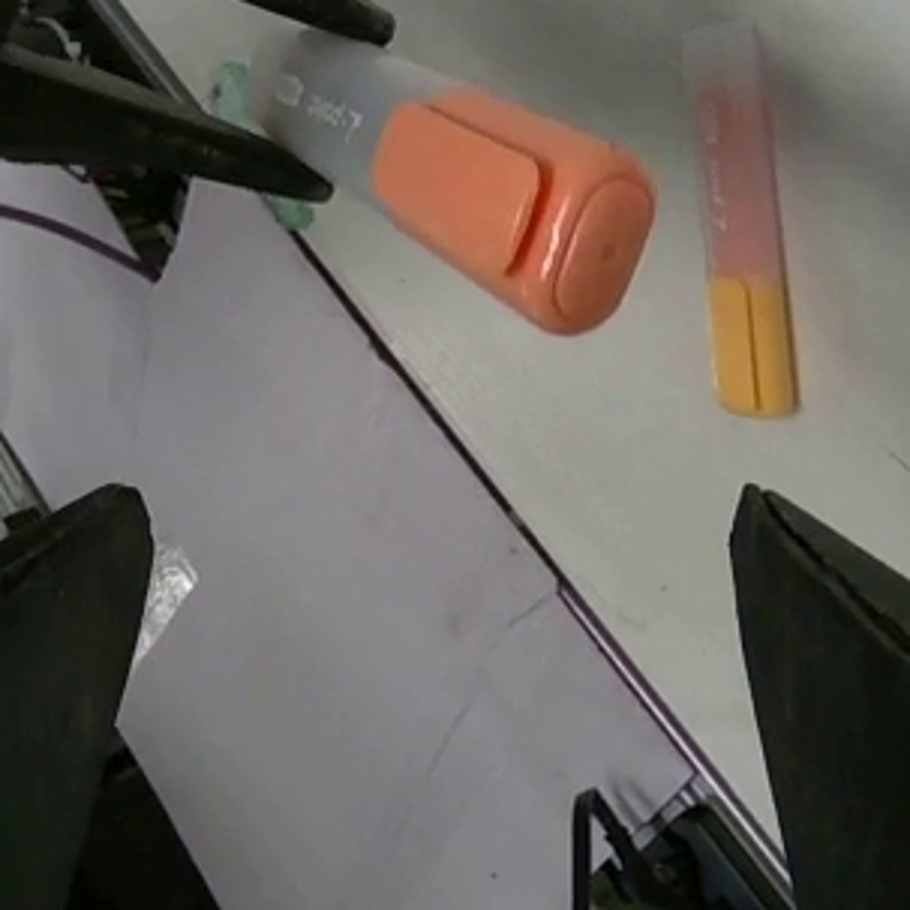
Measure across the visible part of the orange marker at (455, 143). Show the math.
Actual span: about 2.1 cm
Opposite edges: (411, 232), (481, 92)
Span in the image = sqrt((481 - 411)^2 + (232 - 92)^2) = 157 px
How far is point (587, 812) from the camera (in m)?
0.496
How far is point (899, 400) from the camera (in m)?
0.336
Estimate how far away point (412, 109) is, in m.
0.163
